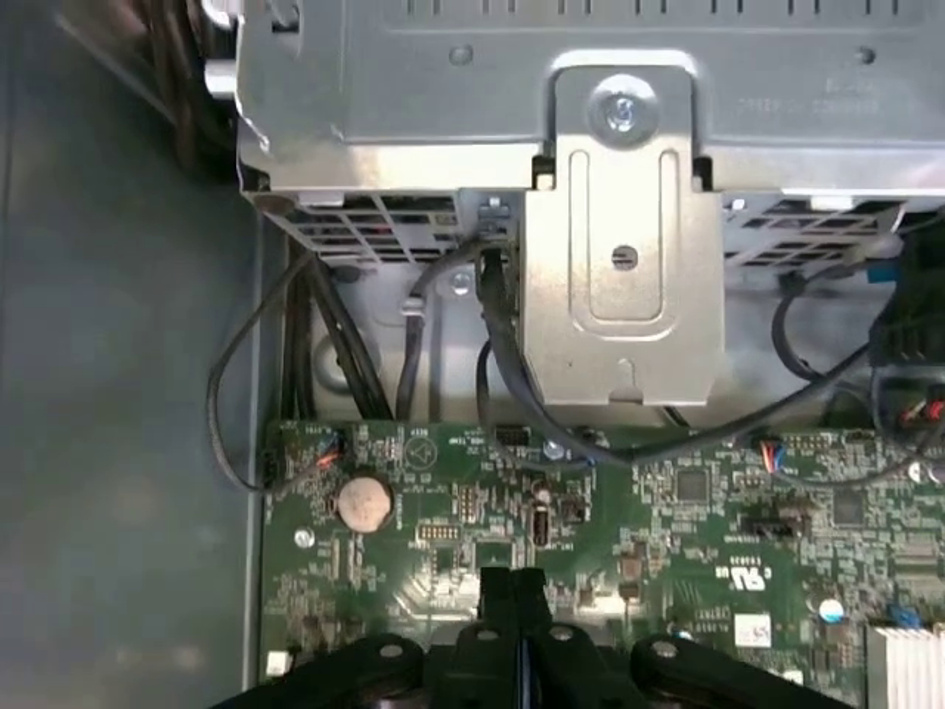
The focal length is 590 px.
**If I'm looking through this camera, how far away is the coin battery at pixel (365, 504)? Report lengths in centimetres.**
About 21.6 centimetres

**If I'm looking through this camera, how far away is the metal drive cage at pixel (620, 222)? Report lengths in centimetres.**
About 14.2 centimetres

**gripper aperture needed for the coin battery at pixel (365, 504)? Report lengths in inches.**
About 0.8 inches

